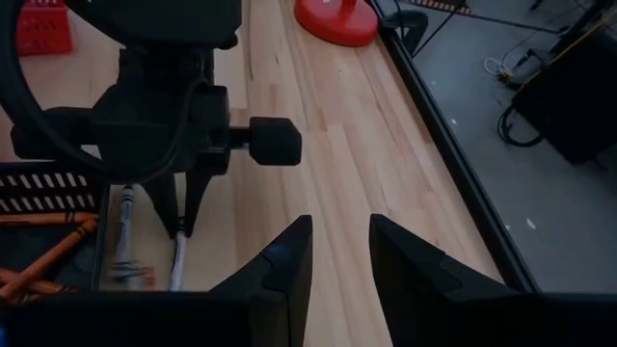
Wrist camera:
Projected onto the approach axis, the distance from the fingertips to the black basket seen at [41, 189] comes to 4.5 inches.
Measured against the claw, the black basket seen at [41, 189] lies left.
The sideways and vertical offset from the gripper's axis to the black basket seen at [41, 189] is 8.3 inches to the left and 1.4 inches down.
